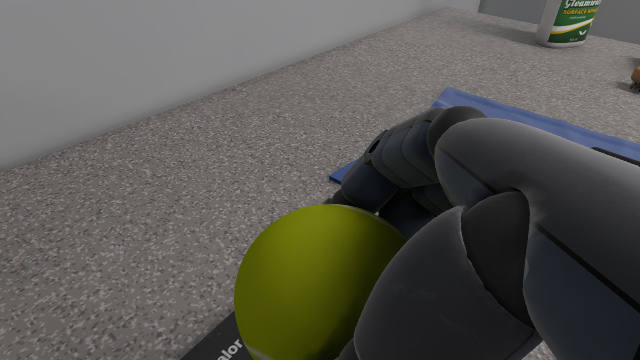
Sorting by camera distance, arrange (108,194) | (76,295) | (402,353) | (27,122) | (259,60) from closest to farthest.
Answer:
(402,353), (76,295), (108,194), (27,122), (259,60)

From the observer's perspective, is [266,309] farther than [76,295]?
No

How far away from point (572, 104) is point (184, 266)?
22.34 inches

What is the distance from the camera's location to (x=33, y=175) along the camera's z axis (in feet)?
1.342

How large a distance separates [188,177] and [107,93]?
152mm

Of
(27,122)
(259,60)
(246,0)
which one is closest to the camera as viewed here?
(27,122)

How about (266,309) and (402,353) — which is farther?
(266,309)

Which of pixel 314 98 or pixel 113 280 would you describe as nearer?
pixel 113 280

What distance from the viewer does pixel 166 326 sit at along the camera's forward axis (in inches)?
10.95

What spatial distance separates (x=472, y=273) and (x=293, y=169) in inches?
14.66

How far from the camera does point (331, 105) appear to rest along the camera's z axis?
564 millimetres

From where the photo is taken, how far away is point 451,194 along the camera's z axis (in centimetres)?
9.5

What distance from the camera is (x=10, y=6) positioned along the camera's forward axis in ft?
1.212

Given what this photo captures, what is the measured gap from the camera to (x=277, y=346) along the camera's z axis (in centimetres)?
11.6

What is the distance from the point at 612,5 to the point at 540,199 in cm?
128.8

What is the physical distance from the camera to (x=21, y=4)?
37.5 cm

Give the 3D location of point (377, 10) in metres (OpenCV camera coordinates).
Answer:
(0.114, -0.336, 0.830)

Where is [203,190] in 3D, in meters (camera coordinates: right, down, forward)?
(-0.111, 0.010, 0.400)

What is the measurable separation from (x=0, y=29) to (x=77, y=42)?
6.5cm

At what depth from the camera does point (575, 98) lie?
2.018ft

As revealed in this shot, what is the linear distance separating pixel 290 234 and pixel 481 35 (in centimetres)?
87.1

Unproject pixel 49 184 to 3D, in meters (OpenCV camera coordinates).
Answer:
(-0.257, 0.004, 0.398)

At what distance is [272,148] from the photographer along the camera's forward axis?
468 mm
